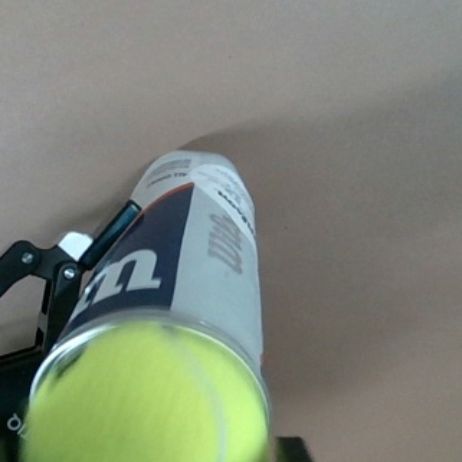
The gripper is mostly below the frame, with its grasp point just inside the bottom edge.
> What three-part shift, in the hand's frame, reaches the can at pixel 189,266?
right by 0.015 metres, up by 0.052 metres and forward by 0.028 metres
